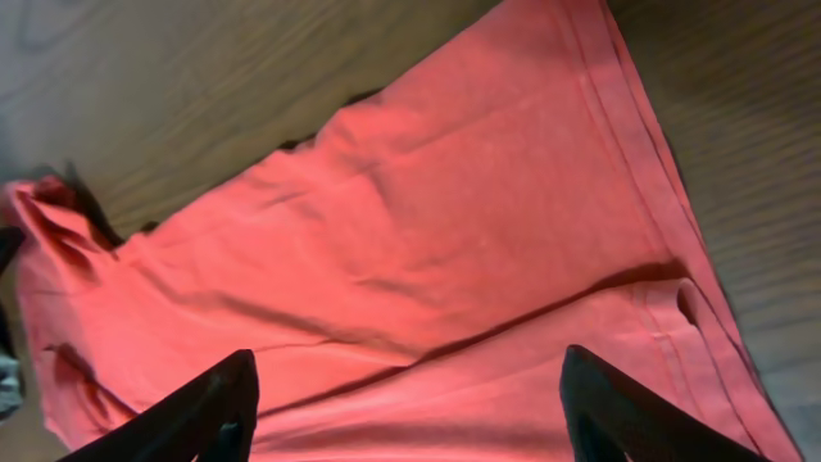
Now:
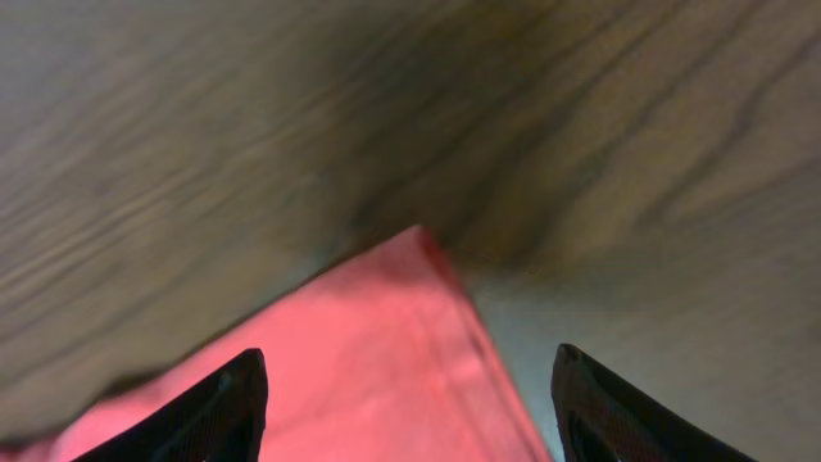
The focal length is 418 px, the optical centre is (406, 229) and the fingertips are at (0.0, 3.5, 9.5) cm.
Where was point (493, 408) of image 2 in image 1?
[622, 100]
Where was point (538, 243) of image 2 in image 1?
out of view
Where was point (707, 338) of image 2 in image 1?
out of view
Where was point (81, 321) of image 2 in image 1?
[328, 61]
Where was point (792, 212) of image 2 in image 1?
out of view
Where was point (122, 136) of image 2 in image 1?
out of view
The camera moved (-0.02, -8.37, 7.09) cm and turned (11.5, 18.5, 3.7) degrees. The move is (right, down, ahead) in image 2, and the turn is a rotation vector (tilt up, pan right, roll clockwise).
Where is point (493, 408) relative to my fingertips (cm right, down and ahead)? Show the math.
In image 1: (622, 100)
Lens distortion: small
Corrected for the turn = (622, 100) rotated by (-11.5, -18.5, -3.7) degrees = (461, 188)
Parallax in y = 188 − 408 = -220 px
Pixels from centre = 188 − 229 = -41 px
Depth = (focal length × move down − pixels from centre × move ahead) ÷ parallax = (418 × (-8.37) − (-41) × 7.09) ÷ (-220) = (-3498.66 − (-290.69)) ÷ (-220) = -3207.97 ÷ (-220) = 14.6 cm
Right of the camera = (x − centre x) × depth ÷ focal length = (493 − 406) × 14.6 ÷ 418 = 3.0 cm
Down from the camera = (y − centre y) × depth ÷ focal length = (408 − 229) × 14.6 ÷ 418 = 6.3 cm
From the fingertips = (right, down, depth) − fingertips = (3.0, 6.3, 14.6) − (0.0, 3.5, 9.5) = (3.0, 2.8, 5.1) cm
Between the fingers? no
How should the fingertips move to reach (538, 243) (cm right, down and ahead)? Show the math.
In image 1: out of view, so can't triangulate
Depth by eye ≈ 13.9 cm
Right of the camera = (x − centre x) × depth ÷ focal length = (538 − 406) × 13.9 ÷ 418 = 4.4 cm
Down from the camera = (y − centre y) × depth ÷ focal length = (243 − 229) × 13.9 ÷ 418 = 0.5 cm
From the fingertips = (right, down, depth) − fingertips = (4.4, 0.5, 13.9) − (0.0, 3.5, 9.5) = (4.4, -3.0, 4.4) cm
Between the fingers? no
